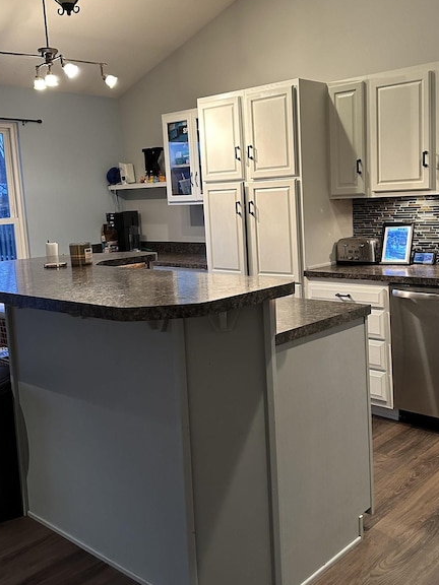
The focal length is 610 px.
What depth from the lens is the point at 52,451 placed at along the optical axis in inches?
102

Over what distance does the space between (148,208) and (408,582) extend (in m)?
4.18

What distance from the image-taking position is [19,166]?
5101mm

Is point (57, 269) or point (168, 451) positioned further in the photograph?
point (57, 269)

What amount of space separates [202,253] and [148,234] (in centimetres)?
72

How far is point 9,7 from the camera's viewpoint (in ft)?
12.9

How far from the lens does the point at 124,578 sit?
229 cm

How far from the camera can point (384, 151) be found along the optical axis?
3.59 m

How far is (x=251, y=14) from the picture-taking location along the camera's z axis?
449cm

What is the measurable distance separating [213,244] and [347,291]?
1151 mm

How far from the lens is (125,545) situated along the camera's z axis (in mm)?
2292

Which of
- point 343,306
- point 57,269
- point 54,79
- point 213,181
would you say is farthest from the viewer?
point 213,181

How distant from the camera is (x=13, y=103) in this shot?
4.98 meters

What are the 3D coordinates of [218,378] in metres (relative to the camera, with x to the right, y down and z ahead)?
(0.00, 0.27, 1.93)

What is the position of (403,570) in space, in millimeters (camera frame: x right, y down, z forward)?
(660, 991, 2193)

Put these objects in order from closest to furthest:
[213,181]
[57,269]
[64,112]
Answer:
[57,269], [213,181], [64,112]

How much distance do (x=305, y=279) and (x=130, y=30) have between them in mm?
2418

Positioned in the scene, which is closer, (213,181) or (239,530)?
(239,530)

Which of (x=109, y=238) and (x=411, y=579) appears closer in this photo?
(x=411, y=579)

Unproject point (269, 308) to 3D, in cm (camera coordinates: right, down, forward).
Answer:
(16, 5, 190)

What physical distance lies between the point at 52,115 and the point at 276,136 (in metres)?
2.35

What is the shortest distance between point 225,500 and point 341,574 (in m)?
0.57

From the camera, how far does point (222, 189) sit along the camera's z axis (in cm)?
424
